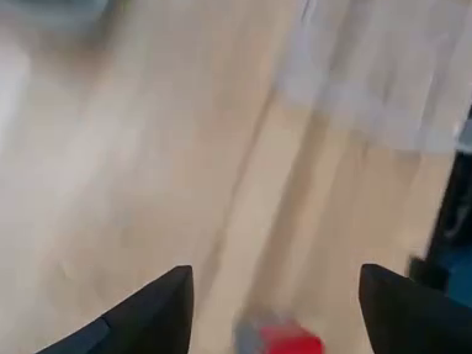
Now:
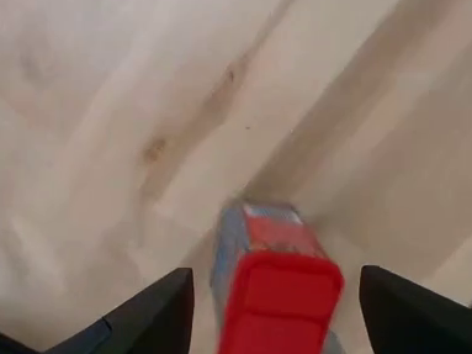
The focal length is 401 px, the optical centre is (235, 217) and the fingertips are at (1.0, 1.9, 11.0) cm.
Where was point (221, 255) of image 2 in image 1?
out of view
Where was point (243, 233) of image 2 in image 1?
[257, 339]
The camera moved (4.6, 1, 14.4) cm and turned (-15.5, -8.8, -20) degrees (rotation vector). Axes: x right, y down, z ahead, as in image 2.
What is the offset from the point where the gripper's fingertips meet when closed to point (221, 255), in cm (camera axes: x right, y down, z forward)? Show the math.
Same point in image 1: out of view, so can't triangulate
Estimated depth ≈ 22.5 cm
Right of the camera = (x - centre x) * depth / focal length = (221 - 235) * 22.5 / 401 = -0.8 cm
Down from the camera = (y - centre y) * depth / focal length = (255 - 217) * 22.5 / 401 = 2.1 cm
From the fingertips = (right, down, depth) - fingertips = (-0.8, 2.1, 22.5) - (1.0, 1.9, 11.0) = (-1.8, 0.2, 11.5) cm
Between the fingers? no
